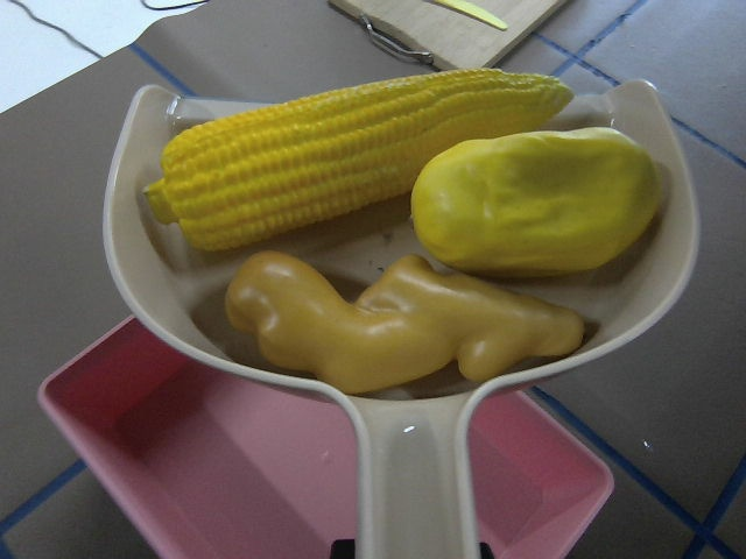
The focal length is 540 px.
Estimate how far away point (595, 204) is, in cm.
18.5
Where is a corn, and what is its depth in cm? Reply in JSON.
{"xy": [252, 175], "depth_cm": 19.7}
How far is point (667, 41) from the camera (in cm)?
72.5
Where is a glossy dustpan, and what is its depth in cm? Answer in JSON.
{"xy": [415, 506], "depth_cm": 13.6}
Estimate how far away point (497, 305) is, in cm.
18.2
